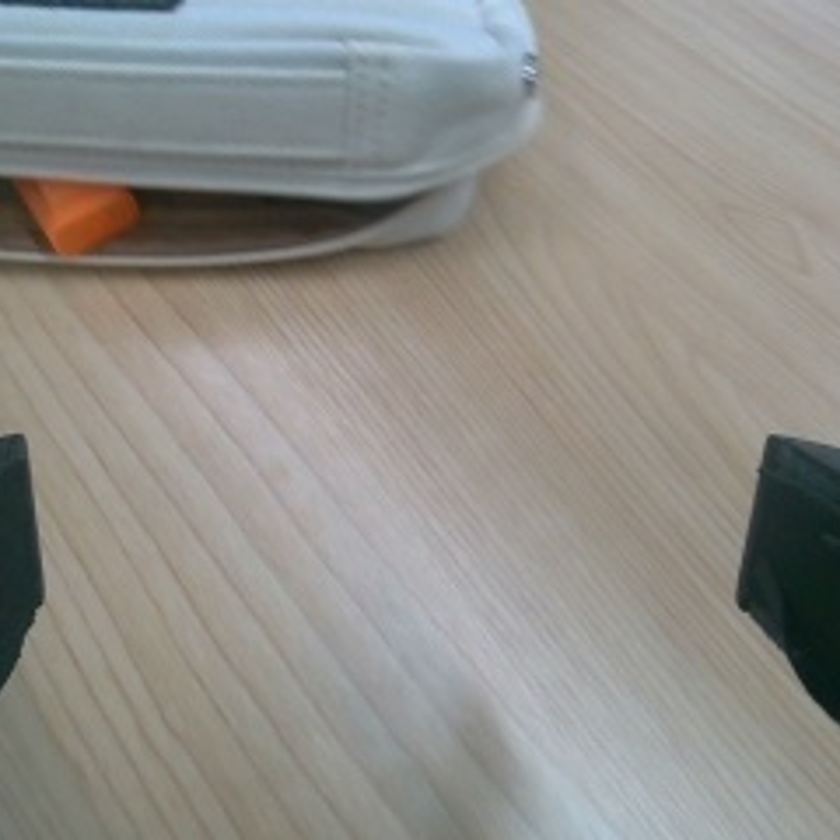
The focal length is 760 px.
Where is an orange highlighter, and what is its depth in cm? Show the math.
Position in the image: (82, 215)
Opposite edges: (34, 215), (135, 223)
Span in pixels = sqrt((135 - 34)**2 + (223 - 215)**2) = 101 px
Actual span ~ 2.5 cm
Depth = focal length * actual span / span in pixels = 760 * 2.5 / 101 = 18.8 cm
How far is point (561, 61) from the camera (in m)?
0.257
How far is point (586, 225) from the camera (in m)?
0.220
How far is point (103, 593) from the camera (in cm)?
16.4
